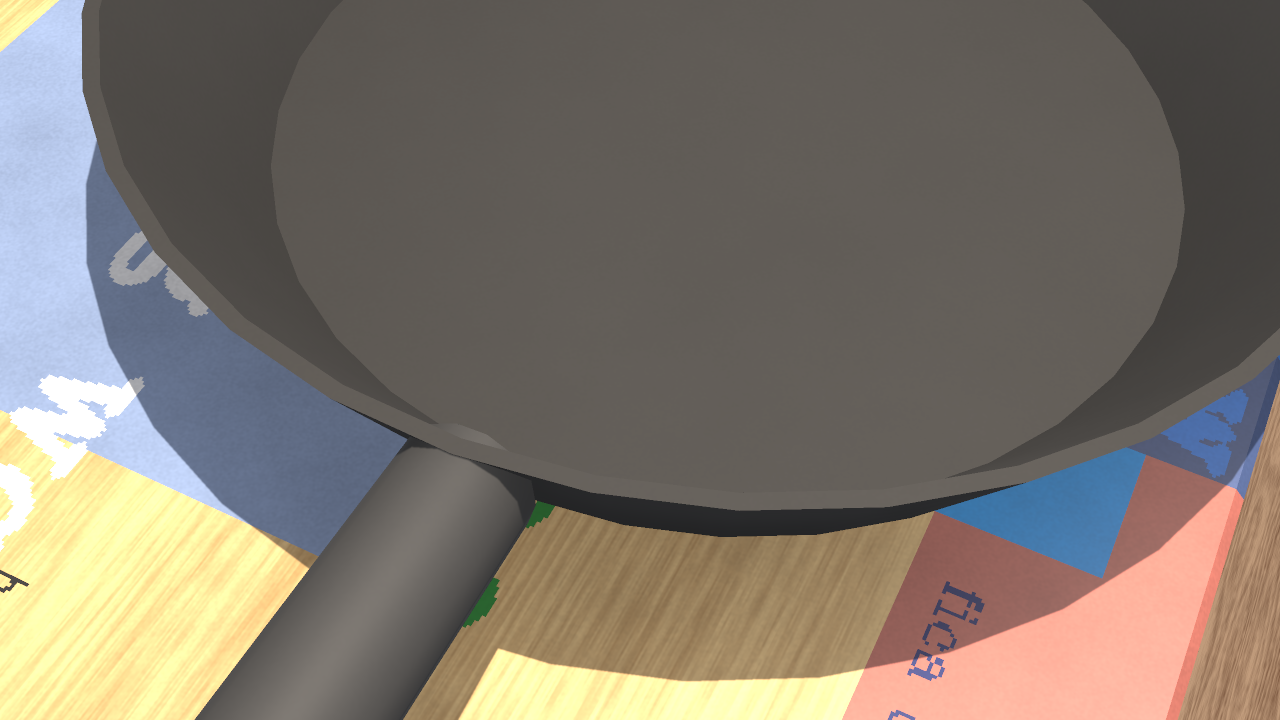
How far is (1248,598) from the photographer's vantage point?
46.86 inches

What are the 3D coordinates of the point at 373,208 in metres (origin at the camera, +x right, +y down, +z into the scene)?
(-0.052, -0.030, 0.313)

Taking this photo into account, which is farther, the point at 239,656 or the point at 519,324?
the point at 519,324

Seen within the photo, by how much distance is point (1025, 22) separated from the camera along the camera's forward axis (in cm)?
35.3

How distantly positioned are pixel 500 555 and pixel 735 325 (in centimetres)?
8.6

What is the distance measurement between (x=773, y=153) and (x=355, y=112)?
0.087 meters

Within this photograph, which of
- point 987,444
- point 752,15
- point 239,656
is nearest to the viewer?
point 239,656

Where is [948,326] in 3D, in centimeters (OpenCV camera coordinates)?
(5.8, -0.6, 29.8)

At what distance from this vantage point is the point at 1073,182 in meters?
0.322

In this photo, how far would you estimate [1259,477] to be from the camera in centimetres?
125.9

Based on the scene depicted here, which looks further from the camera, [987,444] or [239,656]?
[987,444]

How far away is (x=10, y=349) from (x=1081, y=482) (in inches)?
7.72

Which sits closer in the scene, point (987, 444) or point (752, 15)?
point (987, 444)

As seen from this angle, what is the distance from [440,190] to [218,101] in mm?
46

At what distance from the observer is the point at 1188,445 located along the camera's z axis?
11.30 inches

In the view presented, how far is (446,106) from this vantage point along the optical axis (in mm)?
332

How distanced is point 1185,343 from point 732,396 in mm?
79

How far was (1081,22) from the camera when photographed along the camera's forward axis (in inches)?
13.93

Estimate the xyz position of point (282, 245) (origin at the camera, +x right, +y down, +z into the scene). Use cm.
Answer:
(-6.8, -2.2, 30.5)

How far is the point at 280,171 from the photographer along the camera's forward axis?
31.9cm

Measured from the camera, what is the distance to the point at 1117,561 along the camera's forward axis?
0.891ft

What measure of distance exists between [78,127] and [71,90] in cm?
1.2

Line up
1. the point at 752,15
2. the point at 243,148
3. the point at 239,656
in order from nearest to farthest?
the point at 239,656 < the point at 243,148 < the point at 752,15
